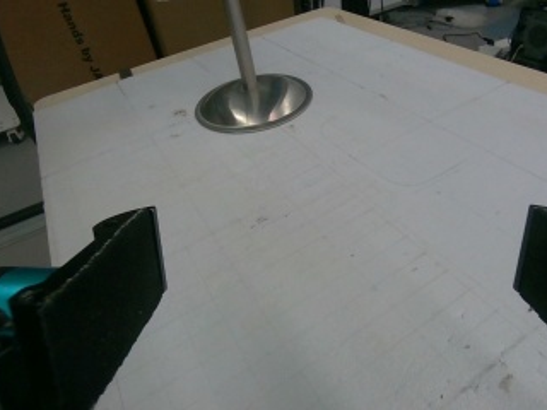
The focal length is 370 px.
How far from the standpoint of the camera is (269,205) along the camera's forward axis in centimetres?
32.0

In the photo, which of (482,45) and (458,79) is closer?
(458,79)

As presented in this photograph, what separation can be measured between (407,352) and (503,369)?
0.05 m

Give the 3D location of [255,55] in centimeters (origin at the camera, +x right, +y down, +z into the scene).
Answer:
(-2.7, -23.5, 58.4)

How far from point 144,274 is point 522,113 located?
0.41 m

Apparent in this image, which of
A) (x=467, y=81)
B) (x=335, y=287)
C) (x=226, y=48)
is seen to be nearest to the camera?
(x=335, y=287)

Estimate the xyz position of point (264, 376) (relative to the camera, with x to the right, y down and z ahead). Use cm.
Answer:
(-0.5, 9.8, 21.3)

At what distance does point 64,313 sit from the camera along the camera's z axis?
60 millimetres

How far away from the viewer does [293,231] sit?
29.4 cm

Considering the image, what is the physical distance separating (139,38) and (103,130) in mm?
1654

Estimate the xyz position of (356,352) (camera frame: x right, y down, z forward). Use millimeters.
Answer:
(49, 86, 214)

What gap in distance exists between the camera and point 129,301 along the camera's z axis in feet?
0.26

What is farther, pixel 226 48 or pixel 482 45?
pixel 482 45

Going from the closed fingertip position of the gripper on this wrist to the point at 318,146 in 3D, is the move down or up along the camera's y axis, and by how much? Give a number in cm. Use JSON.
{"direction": "up", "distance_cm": 6.6}

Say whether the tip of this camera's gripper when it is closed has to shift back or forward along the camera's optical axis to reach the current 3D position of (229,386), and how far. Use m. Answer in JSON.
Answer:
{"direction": "forward", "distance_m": 0.101}

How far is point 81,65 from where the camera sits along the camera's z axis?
1774 mm

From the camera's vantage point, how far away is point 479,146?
0.34m

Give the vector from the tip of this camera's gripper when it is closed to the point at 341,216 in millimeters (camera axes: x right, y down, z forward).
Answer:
(38, 3, 187)

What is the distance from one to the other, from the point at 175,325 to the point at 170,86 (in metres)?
0.40

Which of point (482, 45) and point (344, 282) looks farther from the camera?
point (482, 45)

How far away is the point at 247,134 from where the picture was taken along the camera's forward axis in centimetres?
41.5

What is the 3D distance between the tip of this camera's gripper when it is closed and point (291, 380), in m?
0.14

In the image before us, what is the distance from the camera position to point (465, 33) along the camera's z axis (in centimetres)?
225.1

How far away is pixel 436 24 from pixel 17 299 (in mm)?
2920

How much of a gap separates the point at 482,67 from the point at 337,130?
0.24 m

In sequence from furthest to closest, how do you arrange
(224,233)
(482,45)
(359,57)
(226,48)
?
(482,45) > (226,48) > (359,57) > (224,233)

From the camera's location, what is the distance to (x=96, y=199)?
369 millimetres
